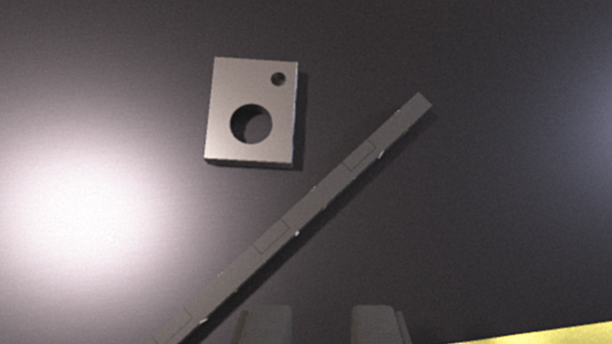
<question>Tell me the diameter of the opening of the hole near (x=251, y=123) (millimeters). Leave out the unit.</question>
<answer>24</answer>
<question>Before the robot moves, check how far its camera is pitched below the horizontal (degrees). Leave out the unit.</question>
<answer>77</answer>
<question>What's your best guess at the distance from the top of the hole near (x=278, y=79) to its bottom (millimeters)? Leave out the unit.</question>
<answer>9</answer>
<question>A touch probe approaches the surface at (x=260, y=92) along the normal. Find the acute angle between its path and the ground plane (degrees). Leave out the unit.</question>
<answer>90</answer>
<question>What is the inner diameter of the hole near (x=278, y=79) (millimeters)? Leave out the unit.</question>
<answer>9</answer>
